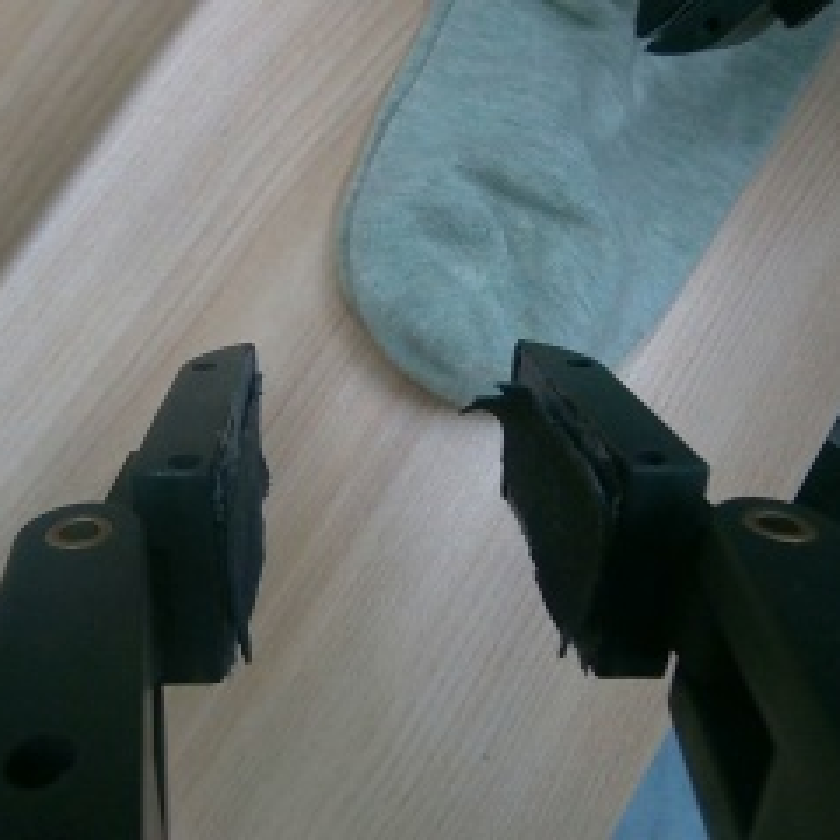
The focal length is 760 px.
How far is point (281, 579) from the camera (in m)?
0.157
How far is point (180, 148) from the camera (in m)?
0.160
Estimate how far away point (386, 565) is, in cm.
16.1
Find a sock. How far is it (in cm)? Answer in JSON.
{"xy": [516, 194], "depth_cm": 15.8}
